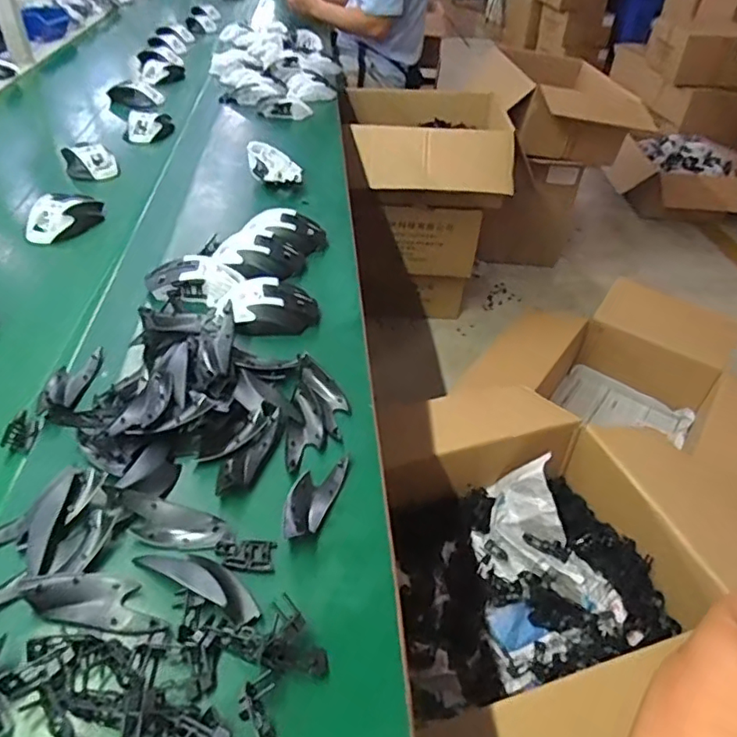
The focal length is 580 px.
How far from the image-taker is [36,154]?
134.8cm

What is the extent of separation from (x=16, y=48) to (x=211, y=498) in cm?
120.7

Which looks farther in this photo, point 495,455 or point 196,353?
point 495,455

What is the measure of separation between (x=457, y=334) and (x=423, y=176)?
1.879 ft

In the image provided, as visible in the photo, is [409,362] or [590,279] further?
[590,279]

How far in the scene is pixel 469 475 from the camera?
98.0 cm

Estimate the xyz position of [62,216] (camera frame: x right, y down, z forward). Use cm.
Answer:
(-39.5, -19.6, 74.3)

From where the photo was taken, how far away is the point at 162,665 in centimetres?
37.3

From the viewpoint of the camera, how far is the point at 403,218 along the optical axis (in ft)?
5.096

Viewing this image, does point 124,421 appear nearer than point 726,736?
No

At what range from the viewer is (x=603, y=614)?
0.860m

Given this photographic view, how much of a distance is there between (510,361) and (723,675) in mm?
1481

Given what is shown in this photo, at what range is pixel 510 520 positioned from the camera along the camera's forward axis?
94.5 centimetres

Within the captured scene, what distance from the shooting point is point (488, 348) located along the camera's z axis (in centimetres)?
179.3

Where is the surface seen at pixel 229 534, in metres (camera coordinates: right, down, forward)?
(-0.106, 0.127, 0.442)

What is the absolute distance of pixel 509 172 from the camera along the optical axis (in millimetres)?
1417

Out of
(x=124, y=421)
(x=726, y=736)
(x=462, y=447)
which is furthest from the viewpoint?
(x=462, y=447)

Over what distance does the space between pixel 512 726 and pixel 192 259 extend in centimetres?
64.0

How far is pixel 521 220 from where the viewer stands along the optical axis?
6.295ft

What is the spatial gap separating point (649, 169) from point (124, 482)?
2518 mm

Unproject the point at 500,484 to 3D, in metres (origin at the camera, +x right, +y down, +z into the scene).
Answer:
(0.232, 0.204, 1.013)

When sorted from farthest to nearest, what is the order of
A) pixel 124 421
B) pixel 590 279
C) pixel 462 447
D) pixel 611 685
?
pixel 590 279
pixel 462 447
pixel 611 685
pixel 124 421

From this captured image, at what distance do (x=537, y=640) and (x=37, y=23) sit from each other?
1.593m
